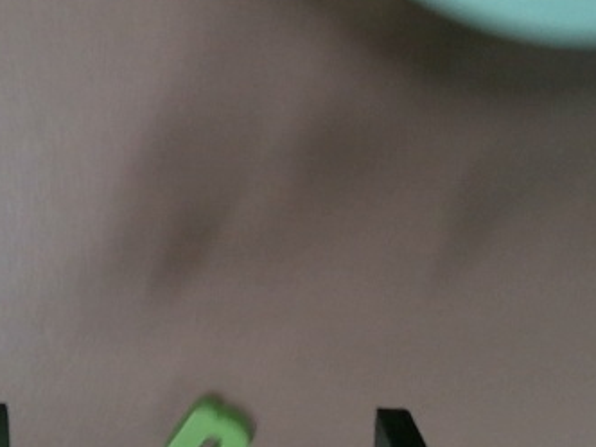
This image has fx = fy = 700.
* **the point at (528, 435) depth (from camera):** 9.7 inches
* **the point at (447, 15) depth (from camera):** 8.1 inches
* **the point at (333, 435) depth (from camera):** 9.4 inches
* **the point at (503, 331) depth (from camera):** 9.3 inches
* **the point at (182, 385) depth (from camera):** 9.0 inches
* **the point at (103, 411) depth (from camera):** 9.0 inches
